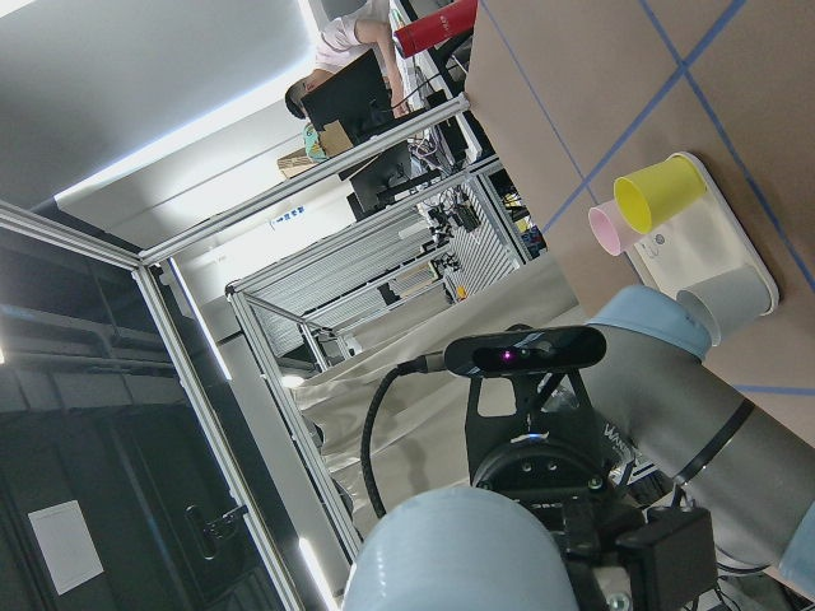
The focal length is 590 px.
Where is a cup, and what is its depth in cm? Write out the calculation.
Location: (660, 190)
Opposite edges: (643, 168), (673, 214)
Span in pixels = sqrt((673 - 643)^2 + (214 - 168)^2) = 55 px
Real span ≈ 6.5 cm
Depth = focal length * real span / span in pixels = 590 * 6.5 / 55 = 69.7 cm
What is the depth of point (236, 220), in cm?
145.7
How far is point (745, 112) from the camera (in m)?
0.583
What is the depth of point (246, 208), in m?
1.450
